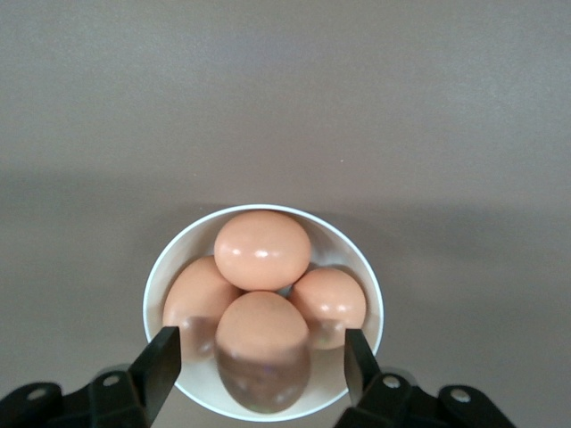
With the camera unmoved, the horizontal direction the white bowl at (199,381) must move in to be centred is right.
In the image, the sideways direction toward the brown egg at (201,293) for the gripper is left.
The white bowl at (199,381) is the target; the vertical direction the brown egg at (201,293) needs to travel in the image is down.
